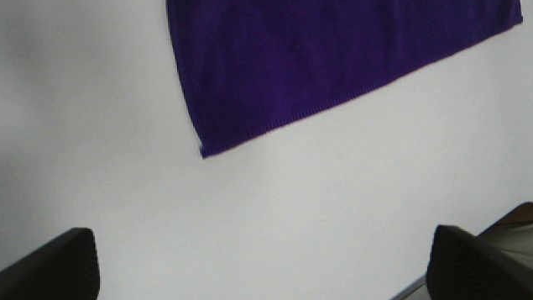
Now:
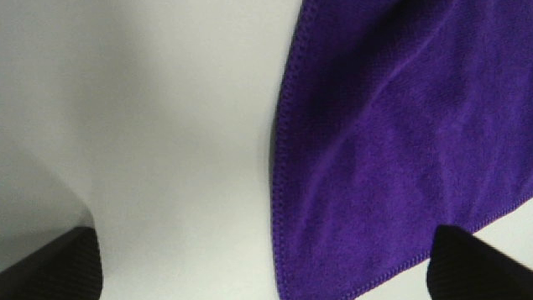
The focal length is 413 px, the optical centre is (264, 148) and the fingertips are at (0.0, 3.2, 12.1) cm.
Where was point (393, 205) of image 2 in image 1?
[273, 67]
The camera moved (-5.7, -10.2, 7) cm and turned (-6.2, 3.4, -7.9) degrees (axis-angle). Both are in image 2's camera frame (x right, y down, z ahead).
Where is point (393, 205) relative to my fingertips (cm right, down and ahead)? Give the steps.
Same point in image 1: (273, 67)
Lens distortion: small
Without the rotation = (273, 67) rotated by (6.2, -3.4, 7.9) degrees = (263, 20)
Disparity in y = 20 − 205 = -185 px
Pixels from centre = 20 − 148 = -128 px
Depth = (focal length × move down − pixels from centre × move ahead) ÷ disparity = (413 × (-10.2) − (-128) × 7) ÷ (-185) = (-4212.6 − (-896)) ÷ (-185) = -3316.6 ÷ (-185) = 17.9 cm
Right of the camera = (x − centre x) × depth ÷ focal length = (393 − 264) × 17.9 ÷ 413 = 5.6 cm
Down from the camera = (y − centre y) × depth ÷ focal length = (205 − 148) × 17.9 ÷ 413 = 2.5 cm
Offset = (right, down, depth) − fingertips = (5.6, 2.5, 17.9) − (0.0, 3.2, 12.1) = (5.6, -0.7, 5.8) cm
Between the fingers? no
